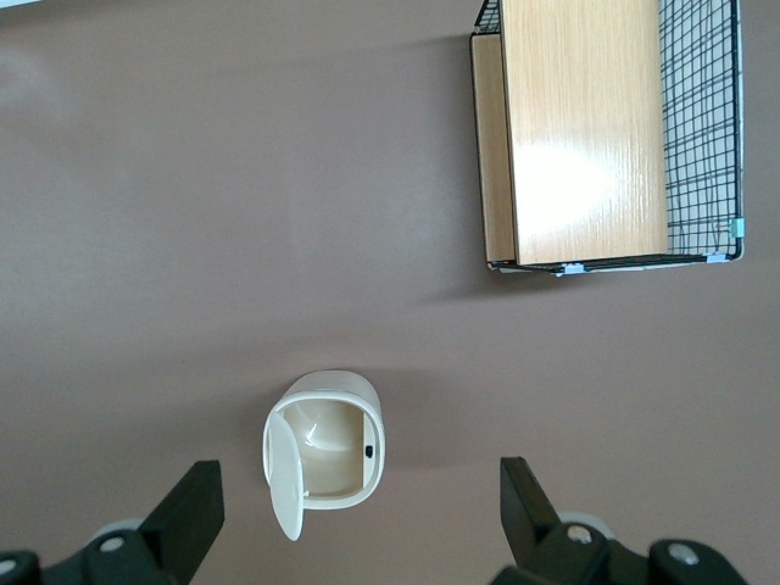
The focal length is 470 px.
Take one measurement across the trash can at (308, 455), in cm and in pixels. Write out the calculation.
Real span ≈ 13.4 cm
Opposite edges: (264, 463), (384, 442)
Span in pixels = √((384 - 264)² + (463 - 442)²) = 122 px
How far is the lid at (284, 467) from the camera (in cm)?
46.2
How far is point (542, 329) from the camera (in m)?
0.649
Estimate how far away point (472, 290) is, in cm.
64.3
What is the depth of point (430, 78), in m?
0.623
